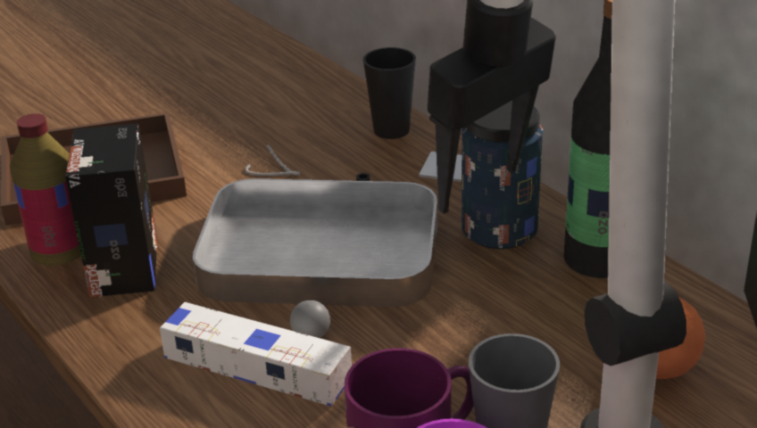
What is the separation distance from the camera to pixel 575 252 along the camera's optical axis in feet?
4.180

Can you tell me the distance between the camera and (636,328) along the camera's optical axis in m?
0.938

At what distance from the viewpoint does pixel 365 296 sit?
1240mm

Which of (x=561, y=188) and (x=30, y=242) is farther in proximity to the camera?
(x=561, y=188)

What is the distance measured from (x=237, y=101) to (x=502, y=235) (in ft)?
1.634

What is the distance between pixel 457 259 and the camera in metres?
1.312

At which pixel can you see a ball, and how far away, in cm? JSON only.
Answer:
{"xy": [310, 318], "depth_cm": 117.8}

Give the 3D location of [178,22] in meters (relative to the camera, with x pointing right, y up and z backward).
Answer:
(-0.309, 0.296, -1.869)

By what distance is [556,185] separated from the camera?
1.633m

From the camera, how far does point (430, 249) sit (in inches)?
49.87

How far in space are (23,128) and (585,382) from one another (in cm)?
62.5

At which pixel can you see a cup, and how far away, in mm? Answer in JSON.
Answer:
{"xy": [390, 90], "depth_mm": 1494}

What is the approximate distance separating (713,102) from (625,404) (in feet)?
1.608

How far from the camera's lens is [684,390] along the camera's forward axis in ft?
3.683

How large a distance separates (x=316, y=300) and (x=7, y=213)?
1.313 feet

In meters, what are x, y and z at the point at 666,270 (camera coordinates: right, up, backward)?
(0.305, -0.060, -1.282)

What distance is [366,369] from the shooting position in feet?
3.392

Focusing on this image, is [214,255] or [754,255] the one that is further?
[214,255]

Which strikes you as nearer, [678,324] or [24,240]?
[678,324]
